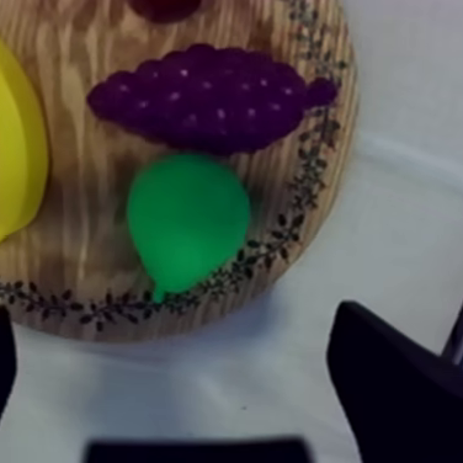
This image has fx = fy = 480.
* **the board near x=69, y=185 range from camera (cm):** 31
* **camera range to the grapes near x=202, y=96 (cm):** 24
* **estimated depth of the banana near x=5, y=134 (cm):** 27
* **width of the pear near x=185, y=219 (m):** 0.07
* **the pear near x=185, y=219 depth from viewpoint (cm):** 26
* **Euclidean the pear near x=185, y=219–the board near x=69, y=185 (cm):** 10
